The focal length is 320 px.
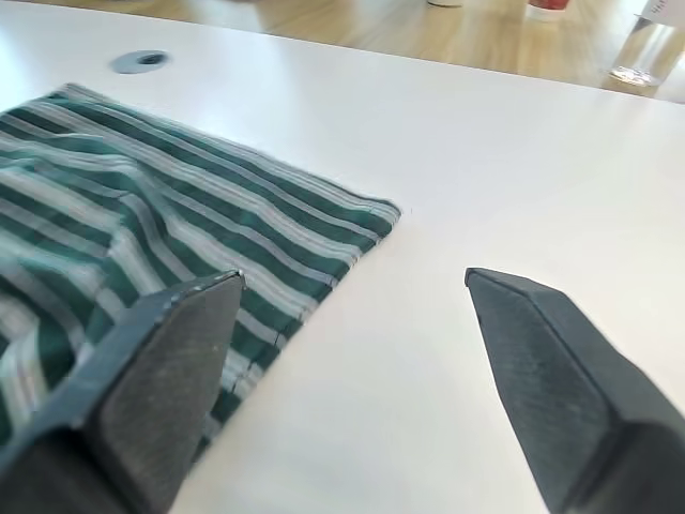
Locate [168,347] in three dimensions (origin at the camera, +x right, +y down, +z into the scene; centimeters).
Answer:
(-3.5, 1.4, 6.4)

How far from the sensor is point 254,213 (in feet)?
0.69

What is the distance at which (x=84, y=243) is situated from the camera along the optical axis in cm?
18.2

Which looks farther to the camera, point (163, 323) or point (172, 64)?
point (172, 64)

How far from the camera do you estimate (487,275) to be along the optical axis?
0.286 ft

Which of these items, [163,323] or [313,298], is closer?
[163,323]

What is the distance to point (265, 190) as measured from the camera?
224 millimetres

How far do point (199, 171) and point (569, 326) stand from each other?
0.791 feet

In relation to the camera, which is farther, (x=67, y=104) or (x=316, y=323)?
(x=67, y=104)

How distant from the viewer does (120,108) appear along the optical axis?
0.938ft

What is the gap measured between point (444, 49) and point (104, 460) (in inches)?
19.82

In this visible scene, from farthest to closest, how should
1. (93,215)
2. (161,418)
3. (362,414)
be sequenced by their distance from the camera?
(93,215) > (362,414) > (161,418)

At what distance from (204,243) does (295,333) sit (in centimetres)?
8.3

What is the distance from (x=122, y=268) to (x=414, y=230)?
0.551 feet

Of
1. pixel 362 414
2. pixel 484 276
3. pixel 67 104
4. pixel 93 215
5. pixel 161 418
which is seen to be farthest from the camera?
pixel 67 104

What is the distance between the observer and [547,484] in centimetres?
6.4

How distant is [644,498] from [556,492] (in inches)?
0.66

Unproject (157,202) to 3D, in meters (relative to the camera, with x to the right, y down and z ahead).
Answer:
(-0.122, -0.046, 0.209)

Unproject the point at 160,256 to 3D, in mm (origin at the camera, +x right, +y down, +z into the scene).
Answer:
(-106, -10, 185)

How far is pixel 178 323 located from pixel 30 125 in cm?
33.2

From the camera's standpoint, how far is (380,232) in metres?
0.20

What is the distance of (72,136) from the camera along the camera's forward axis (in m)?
0.25

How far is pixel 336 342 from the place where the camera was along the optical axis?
0.16 meters
